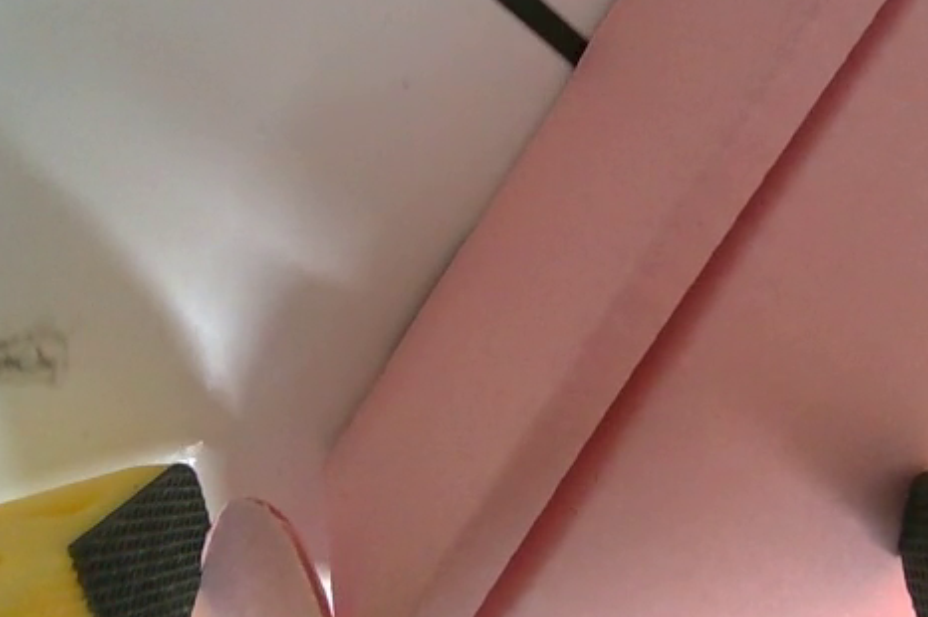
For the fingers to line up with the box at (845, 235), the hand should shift 3 centimetres to the right.
